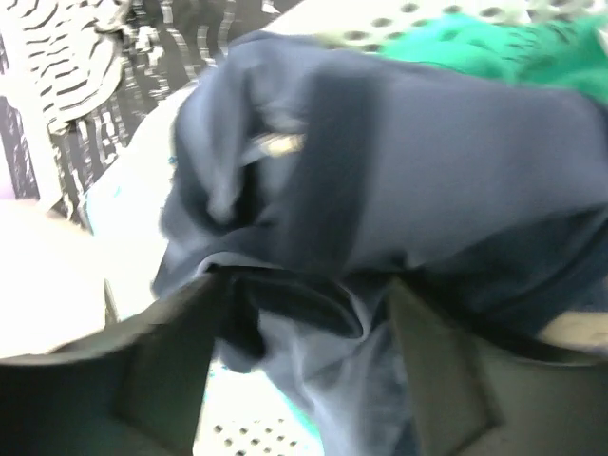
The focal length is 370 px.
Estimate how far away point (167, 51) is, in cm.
34.7
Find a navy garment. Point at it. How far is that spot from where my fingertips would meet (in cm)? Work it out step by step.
Where the fingertips would meet: at (303, 280), depth ~ 14.9 cm
Navy garment: at (463, 182), depth ~ 9.7 cm
Forward = object depth - fingertip depth = 9.7 - 14.9 = -5.2 cm
Right of the fingertips ~ 4.2 cm
Down from the fingertips ~ -3.2 cm
Distance = sqrt(forward**2 + right**2 + down**2) = sqrt((-5.2)**2 + 4.2**2 + (-3.2)**2) = 7.4 cm
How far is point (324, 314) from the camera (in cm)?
13.6
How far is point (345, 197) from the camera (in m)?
0.112
